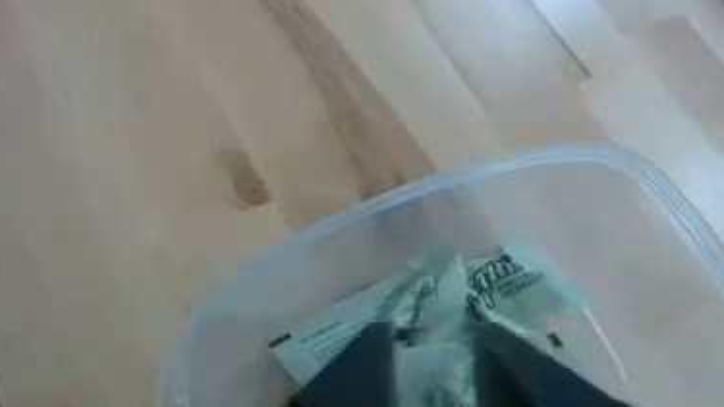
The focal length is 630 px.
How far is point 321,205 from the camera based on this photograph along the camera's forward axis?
7.71 inches

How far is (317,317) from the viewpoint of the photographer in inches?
6.98

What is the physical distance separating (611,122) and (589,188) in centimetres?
3.5

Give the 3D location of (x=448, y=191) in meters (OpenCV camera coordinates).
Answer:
(0.029, -0.004, 0.210)

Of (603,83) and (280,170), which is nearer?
(280,170)

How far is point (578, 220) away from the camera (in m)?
0.22

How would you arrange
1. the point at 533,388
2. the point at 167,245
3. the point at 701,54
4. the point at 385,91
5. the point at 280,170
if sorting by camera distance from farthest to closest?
the point at 701,54 → the point at 385,91 → the point at 280,170 → the point at 167,245 → the point at 533,388

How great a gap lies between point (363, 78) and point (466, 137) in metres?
0.04

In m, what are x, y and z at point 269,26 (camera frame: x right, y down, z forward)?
(-0.032, -0.062, 0.226)

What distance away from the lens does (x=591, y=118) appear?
24.3 cm

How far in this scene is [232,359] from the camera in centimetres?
16.6

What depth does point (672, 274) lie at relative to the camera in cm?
21.6

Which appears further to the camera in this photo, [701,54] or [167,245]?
[701,54]

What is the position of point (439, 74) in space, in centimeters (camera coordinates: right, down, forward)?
(2.9, -4.7, 23.4)

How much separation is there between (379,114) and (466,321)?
0.284 ft

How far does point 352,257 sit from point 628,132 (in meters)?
0.13

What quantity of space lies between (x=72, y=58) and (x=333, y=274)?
0.342ft

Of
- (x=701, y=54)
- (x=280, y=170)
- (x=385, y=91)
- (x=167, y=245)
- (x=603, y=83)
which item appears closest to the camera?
(x=167, y=245)

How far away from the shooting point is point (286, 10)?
0.758 ft

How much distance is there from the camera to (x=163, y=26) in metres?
0.21

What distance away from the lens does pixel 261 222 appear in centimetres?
18.8

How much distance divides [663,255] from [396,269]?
0.332ft

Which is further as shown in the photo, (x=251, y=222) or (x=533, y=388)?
(x=251, y=222)
